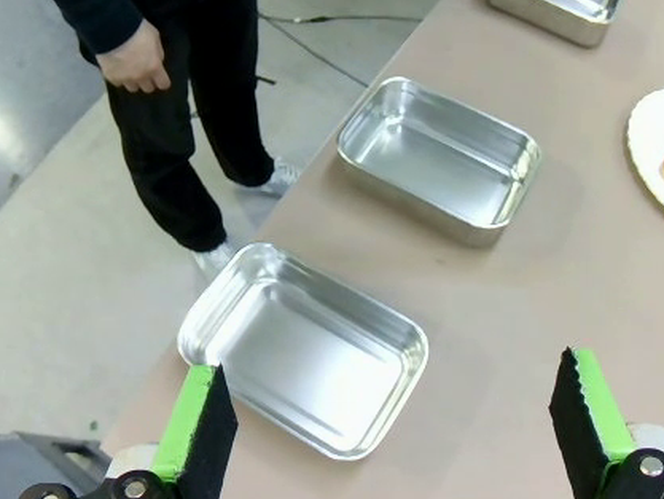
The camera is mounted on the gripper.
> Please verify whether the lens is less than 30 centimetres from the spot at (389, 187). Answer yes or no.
no
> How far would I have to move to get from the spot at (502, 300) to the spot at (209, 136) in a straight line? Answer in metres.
Roughly 1.035 metres in a straight line.
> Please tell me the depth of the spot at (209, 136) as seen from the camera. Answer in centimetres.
About 139.5 centimetres from the camera.
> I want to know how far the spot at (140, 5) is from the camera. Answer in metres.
Somewhere near 0.771 metres.
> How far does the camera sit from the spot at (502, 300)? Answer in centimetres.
53.1 centimetres, roughly.
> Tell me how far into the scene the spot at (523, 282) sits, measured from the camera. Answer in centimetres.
That's 54.0 centimetres.
